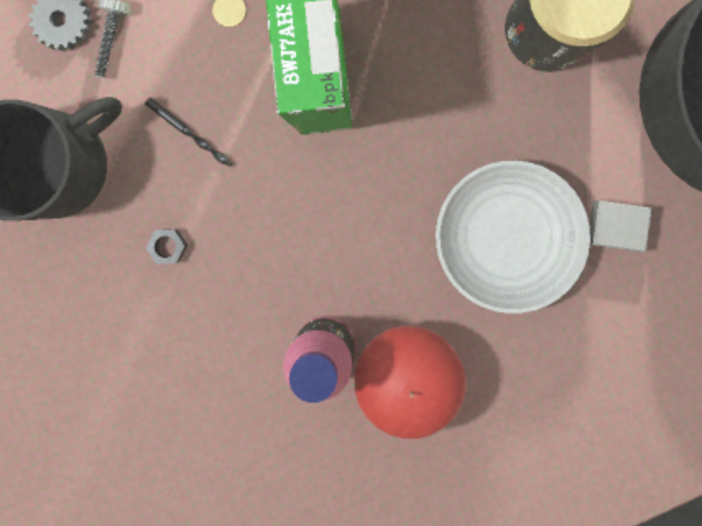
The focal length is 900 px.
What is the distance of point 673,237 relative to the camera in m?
0.685

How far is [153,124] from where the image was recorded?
691mm

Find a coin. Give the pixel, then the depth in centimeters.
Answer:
(229, 10), 68.1 centimeters

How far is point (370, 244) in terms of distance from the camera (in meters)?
0.692

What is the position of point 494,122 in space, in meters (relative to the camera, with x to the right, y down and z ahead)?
(0.109, -0.107, 0.683)

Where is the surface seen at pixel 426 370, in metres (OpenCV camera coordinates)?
(0.052, 0.073, 0.626)

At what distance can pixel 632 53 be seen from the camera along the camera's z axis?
676 millimetres

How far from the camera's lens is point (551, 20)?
0.557 m

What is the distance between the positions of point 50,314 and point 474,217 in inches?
13.26

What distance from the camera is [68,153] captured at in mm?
610

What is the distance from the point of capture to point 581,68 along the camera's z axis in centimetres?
67.8

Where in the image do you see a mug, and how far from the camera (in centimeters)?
(30, 158), 69.2 centimeters

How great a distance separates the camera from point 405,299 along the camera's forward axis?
694 millimetres
